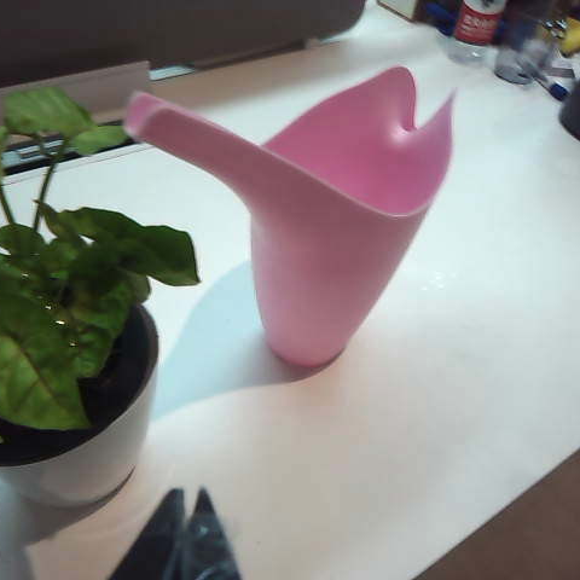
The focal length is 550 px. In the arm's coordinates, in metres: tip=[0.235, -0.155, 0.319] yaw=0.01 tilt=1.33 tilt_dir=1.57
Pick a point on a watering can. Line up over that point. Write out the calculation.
Watering can: at (342, 231)
Spot straight below the gripper: below the picture
Error right in the picture ≈ 0.068 m
Error up in the picture ≈ 0.213 m
Picture right, in the arm's axes = (cos(yaw), sin(yaw)) = (cos(0.01), sin(0.01)) = (1.000, 0.010)
Picture up, in the arm's axes = (-sin(yaw), cos(yaw)) = (-0.010, 1.000)
Move = error right × picture right + error up × picture up = 0.068 × (1.000, 0.010) + 0.213 × (-0.010, 1.000) = (0.066, 0.214) m
New position = tip + move = (0.235, -0.155) + (0.066, 0.214) = (0.301, 0.059) m
Length of the move = √(0.066² + 0.214²) = 0.224 m
Lined up to begin with (within 0.02 m)? 0.224 ≥ 0.02, so no
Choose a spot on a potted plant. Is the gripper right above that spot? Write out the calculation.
Potted plant: at (29, 364)
Spot straight below the gripper: below the picture
Error right in the picture ≈ -0.075 m
Error up in the picture ≈ 0.099 m
Picture right, in the arm's axes = (cos(yaw), sin(yaw)) = (cos(0.01), sin(0.01)) = (1.000, 0.010)
Picture up, in the arm's axes = (-sin(yaw), cos(yaw)) = (-0.010, 1.000)
Move = error right × picture right + error up × picture up = -0.075 × (1.000, 0.010) + 0.099 × (-0.010, 1.000) = (-0.076, 0.098) m
New position = tip + move = (0.235, -0.155) + (-0.076, 0.098) = (0.159, -0.057) m
Length of the move = √((-0.076)² + 0.098²) = 0.124 m
Lined up (within 0.02 m)? 0.124 ≥ 0.02, so no
